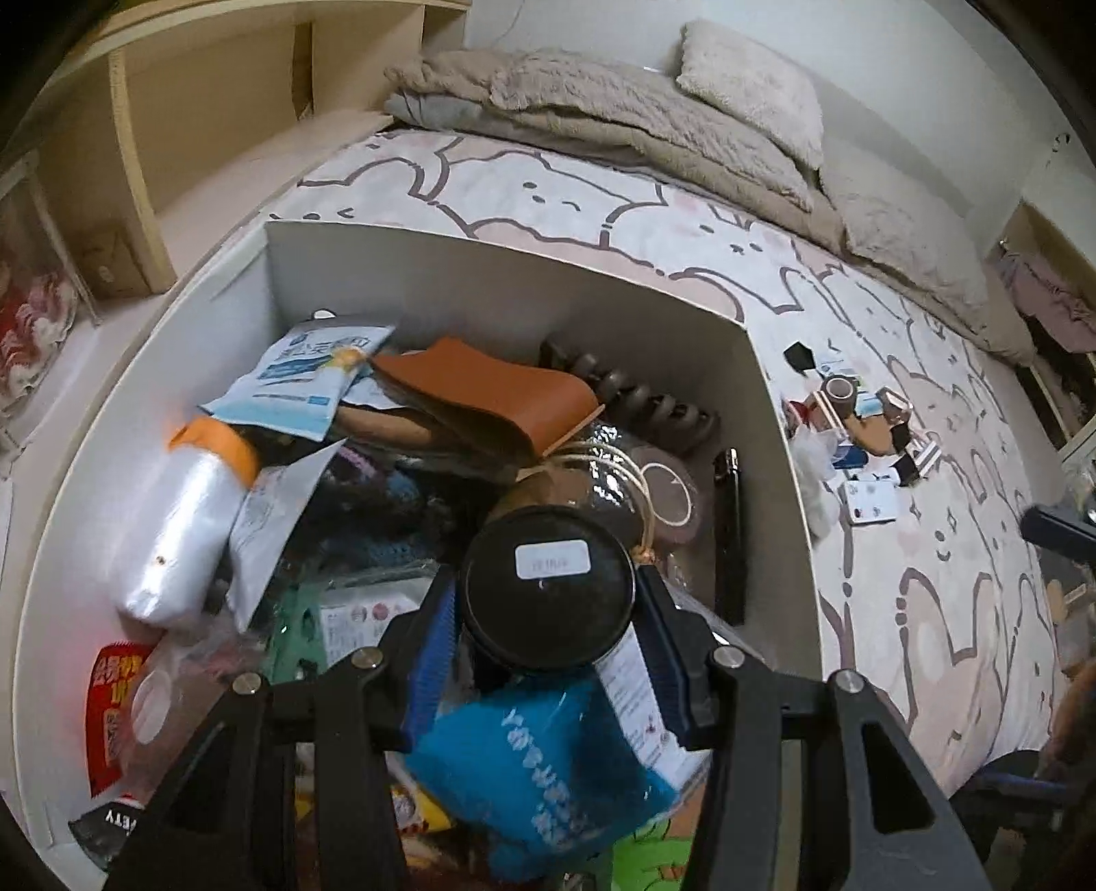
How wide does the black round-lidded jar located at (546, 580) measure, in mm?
47mm
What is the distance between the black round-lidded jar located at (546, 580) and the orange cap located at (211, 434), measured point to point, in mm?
145mm
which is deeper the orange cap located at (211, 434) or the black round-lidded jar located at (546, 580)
the orange cap
